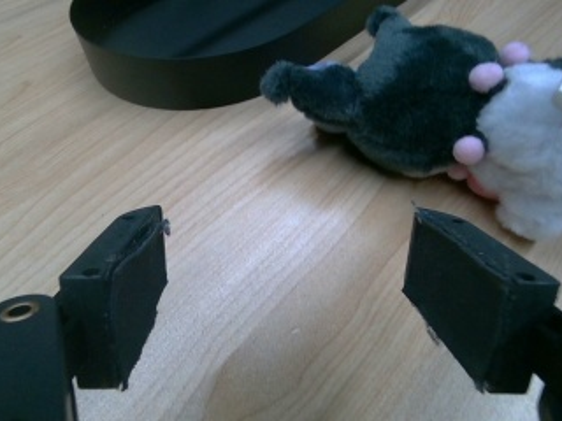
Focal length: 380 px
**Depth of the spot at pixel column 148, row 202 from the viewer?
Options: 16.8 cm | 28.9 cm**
16.8 cm

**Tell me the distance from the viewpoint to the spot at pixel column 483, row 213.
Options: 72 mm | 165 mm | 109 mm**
165 mm

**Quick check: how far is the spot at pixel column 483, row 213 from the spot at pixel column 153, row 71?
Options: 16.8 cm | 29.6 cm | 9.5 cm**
16.8 cm

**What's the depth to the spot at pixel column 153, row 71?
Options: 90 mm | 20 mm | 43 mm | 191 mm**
191 mm

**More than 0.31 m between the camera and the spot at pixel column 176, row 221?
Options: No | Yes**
No

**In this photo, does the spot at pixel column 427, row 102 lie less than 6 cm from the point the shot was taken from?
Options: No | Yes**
No

